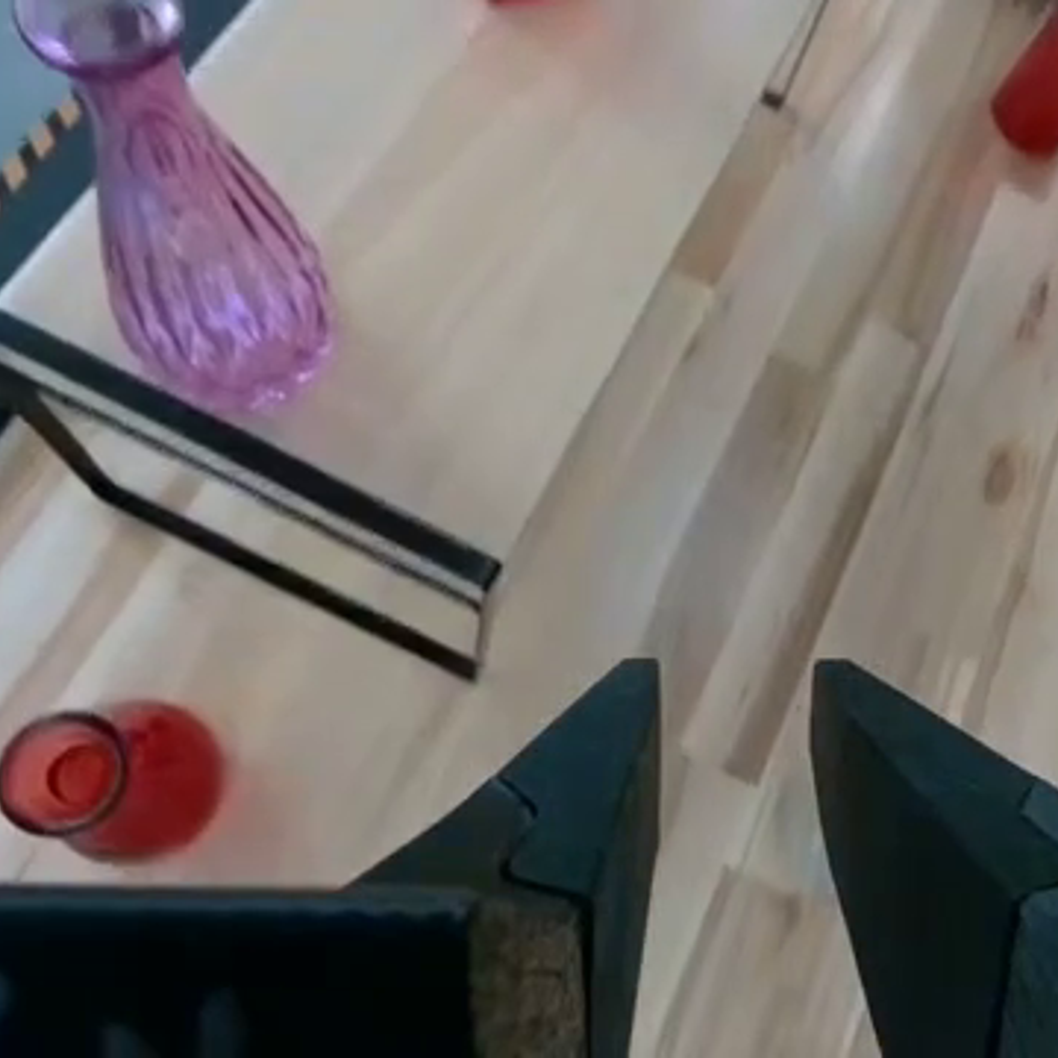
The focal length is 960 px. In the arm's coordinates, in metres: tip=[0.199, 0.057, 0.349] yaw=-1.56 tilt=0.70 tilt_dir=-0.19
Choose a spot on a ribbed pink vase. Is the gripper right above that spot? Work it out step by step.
Ribbed pink vase: pixel (216, 263)
Where the gripper would land: (560, 832)
Offset right in the image ≈ -0.118 m
Offset up in the image ≈ 0.150 m
Image right, in the arm's axes = (cos(yaw), sin(yaw)) = (cos(-1.56), sin(-1.56)) = (0.011, -1.000)
Image up, in the arm's axes = (-sin(yaw), cos(yaw)) = (1.000, 0.011)
Move = offset right × image right + offset up × image up = -0.118 × (0.011, -1.000) + 0.150 × (1.000, 0.011) = (0.149, 0.120) m
New position = tip + move = (0.199, 0.057) + (0.149, 0.120) = (0.348, 0.177) m
Length of the move = √(0.149² + 0.120²) = 0.191 m
Lined up (within 0.02 m)? 0.191 ≥ 0.02, so no
